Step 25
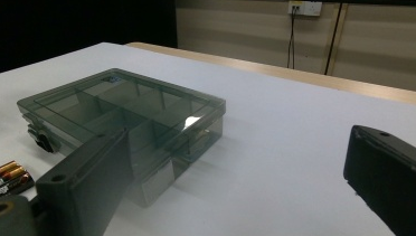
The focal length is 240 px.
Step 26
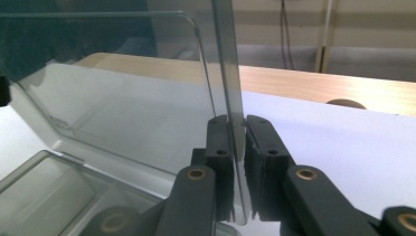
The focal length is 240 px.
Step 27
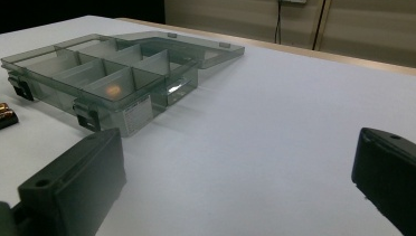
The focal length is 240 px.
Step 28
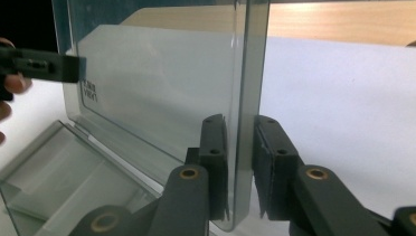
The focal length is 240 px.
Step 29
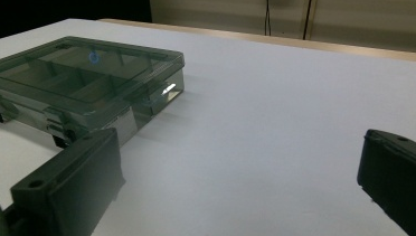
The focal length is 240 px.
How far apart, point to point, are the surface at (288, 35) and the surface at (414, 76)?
Around 1257 millimeters.

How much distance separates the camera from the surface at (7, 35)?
Around 849 millimeters.

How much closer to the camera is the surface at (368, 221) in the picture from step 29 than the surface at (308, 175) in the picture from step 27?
43 millimeters.

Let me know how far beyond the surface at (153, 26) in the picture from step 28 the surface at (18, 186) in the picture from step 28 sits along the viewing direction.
Around 28 millimeters.

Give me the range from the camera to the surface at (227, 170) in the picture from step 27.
Around 197 millimeters.

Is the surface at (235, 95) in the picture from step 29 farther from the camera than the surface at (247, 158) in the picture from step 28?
Yes.

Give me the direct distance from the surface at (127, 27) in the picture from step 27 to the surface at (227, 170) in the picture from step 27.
Around 484 millimeters.

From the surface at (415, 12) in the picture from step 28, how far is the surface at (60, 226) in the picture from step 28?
Around 343 millimeters.

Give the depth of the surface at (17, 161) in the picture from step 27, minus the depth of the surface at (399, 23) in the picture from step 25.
-940 millimeters.

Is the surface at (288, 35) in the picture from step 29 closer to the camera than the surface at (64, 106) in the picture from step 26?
No.

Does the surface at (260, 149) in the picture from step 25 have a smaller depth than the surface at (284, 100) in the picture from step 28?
No.

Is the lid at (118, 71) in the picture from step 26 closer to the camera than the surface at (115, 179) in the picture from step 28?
Yes.

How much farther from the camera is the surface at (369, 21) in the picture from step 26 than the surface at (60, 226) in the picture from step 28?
993 millimeters.

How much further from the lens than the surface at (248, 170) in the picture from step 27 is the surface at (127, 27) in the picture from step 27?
Around 364 millimeters.

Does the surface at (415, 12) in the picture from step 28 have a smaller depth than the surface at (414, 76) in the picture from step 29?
Yes.

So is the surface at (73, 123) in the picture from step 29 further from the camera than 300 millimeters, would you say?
No.

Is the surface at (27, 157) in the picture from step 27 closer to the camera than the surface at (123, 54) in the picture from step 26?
No.

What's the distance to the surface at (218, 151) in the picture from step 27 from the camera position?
Around 215 millimeters.

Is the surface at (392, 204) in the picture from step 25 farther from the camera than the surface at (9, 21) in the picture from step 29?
No.

